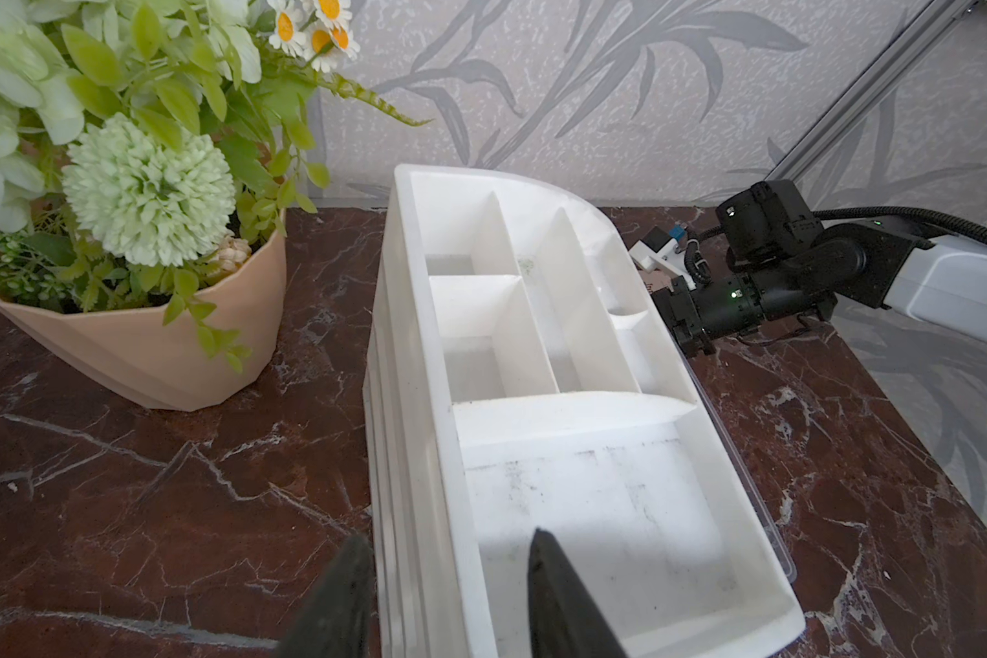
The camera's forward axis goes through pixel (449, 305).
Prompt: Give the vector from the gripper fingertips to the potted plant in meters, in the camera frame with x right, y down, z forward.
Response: [-0.138, -0.110, 0.081]

